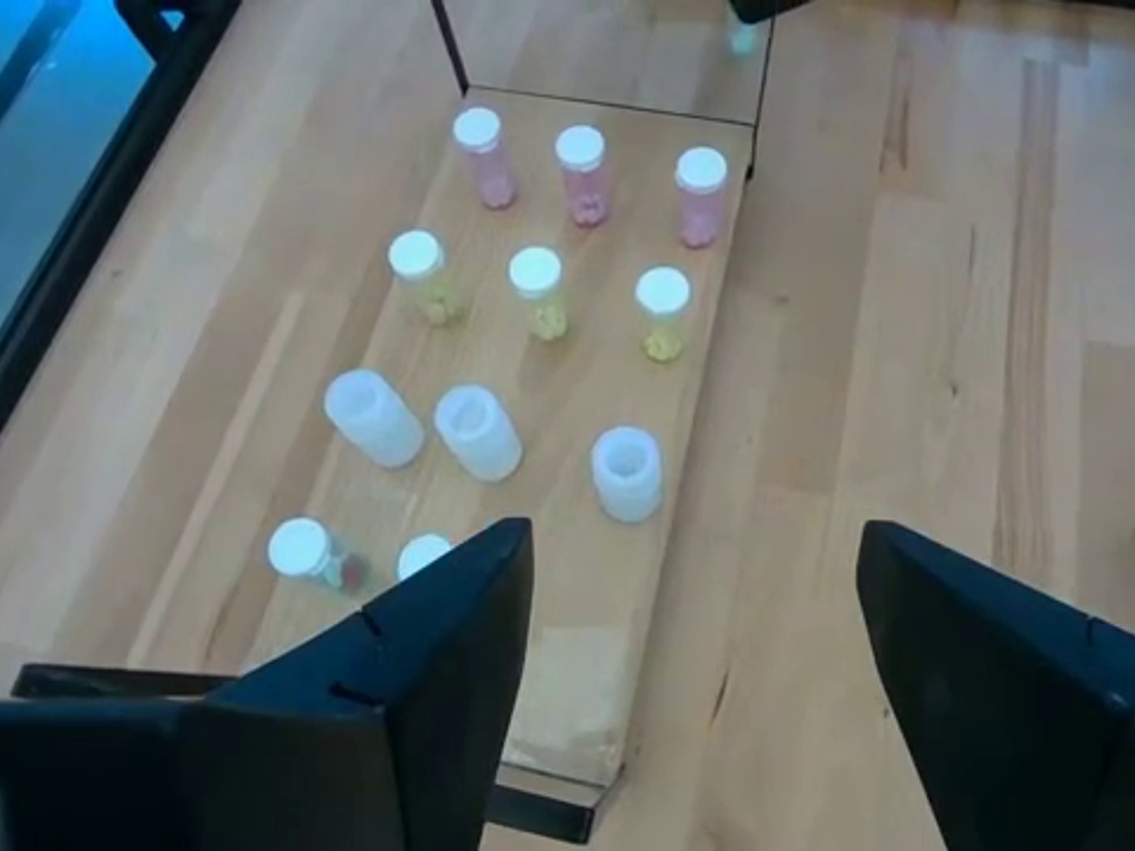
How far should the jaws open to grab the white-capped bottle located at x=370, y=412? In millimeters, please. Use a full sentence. The white-capped bottle located at x=370, y=412 has a width of 32 millimeters.
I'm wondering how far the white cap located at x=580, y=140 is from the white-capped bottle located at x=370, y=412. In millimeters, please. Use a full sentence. The distance from the white-capped bottle located at x=370, y=412 to the white cap located at x=580, y=140 is 189 millimeters.
